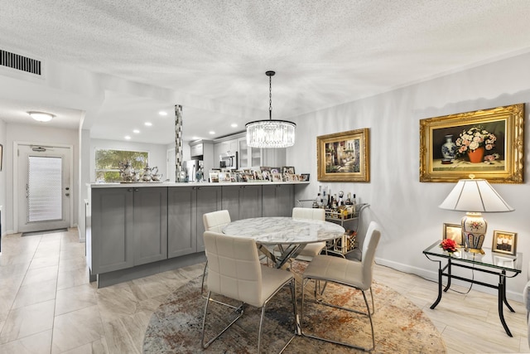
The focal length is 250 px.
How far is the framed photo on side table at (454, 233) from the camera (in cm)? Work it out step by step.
Edges: (458, 224), (458, 246)
Real size ≈ 23.7 cm
Size in the image = 246 - 224 = 22 px
Depth = focal length · real size / size in the image = 250 · 23.7 / 22 = 269.3 cm
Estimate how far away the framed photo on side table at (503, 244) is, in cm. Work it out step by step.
Edges: (492, 241), (516, 244)
Real size ≈ 23.6 cm
Size in the image = √((516 - 492)² + (244 - 241)²) = 24 px
Depth = focal length · real size / size in the image = 250 · 23.6 / 24 = 245.8 cm
